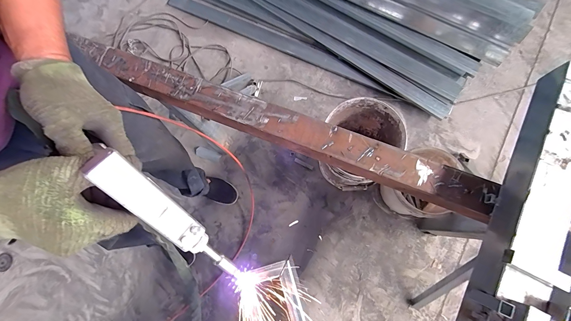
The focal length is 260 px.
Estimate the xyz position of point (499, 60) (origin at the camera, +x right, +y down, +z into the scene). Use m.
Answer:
(1.039, -0.488, 1.256)

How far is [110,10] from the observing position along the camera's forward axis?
1.544 metres

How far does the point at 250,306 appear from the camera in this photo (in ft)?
1.200

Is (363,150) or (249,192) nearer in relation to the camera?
(363,150)

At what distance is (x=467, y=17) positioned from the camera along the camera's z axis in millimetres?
1267

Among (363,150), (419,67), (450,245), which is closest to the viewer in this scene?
(363,150)

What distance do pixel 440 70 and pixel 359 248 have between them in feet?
3.120

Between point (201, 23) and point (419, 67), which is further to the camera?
point (201, 23)

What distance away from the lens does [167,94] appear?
688mm

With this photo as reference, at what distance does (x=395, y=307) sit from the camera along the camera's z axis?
108.6 cm

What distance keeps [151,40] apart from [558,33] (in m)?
2.138

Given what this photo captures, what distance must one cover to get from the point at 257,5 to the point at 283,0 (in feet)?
0.502

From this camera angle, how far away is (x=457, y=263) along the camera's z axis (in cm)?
110.7

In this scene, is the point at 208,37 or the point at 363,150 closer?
the point at 363,150

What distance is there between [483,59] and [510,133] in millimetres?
388

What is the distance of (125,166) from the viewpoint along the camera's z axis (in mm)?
247

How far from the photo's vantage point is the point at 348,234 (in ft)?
3.830

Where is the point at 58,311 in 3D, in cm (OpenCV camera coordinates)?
(-102.3, 68.1, 116.6)

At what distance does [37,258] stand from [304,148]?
4.795 feet

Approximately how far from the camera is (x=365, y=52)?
1315 millimetres

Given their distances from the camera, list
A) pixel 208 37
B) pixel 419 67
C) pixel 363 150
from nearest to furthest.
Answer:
pixel 363 150
pixel 419 67
pixel 208 37

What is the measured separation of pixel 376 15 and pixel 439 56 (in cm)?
38.3

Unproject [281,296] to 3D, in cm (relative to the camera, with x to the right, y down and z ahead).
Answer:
(-0.5, 19.4, 36.9)
